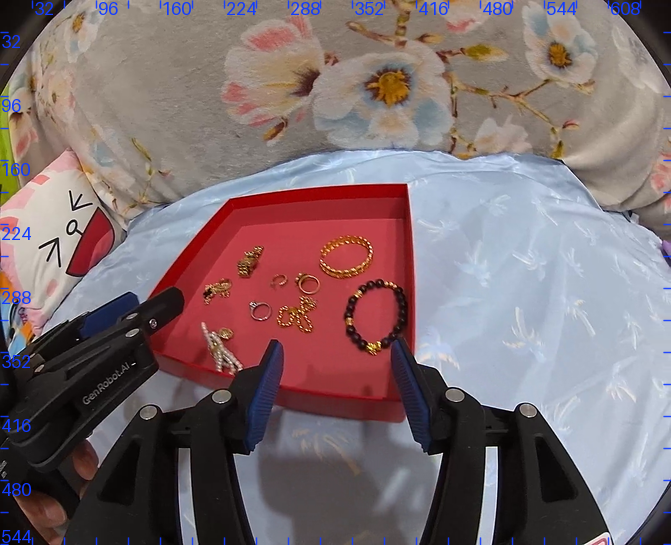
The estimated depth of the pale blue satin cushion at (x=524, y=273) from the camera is 21.7 cm.
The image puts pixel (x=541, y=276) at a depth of 21.1 cm.
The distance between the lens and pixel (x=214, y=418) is 6.3 cm.
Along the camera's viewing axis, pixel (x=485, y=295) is 20.7 cm out.
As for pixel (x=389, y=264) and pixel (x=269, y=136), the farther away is pixel (x=269, y=136).
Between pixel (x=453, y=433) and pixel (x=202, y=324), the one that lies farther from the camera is pixel (x=202, y=324).
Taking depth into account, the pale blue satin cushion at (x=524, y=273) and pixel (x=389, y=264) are 14.7 cm apart.
